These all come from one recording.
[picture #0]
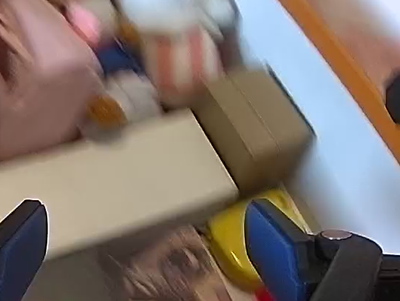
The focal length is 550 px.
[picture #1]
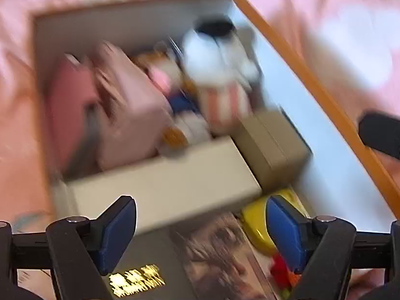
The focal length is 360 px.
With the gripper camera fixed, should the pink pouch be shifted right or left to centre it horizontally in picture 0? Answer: right
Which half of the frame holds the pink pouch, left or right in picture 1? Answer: left
